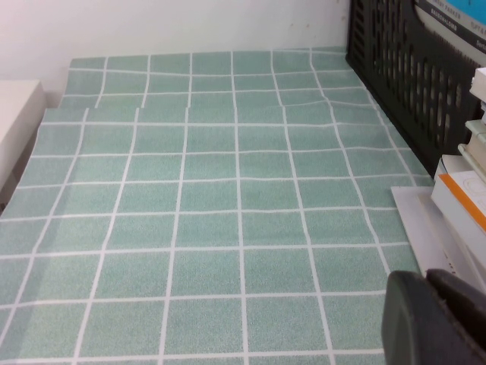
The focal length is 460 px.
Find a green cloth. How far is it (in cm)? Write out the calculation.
Position in the image: (228, 214)
Edges: (7, 206), (394, 206)
Size in pixels = 394 - 7 = 387 px
Physical size ~ 30.4 cm
Depth = focal length * physical size / size in pixels = 460 * 30.4 / 387 = 36.1 cm
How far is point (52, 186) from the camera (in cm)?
38.4
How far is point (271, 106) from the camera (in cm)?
47.9
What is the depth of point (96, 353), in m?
0.271
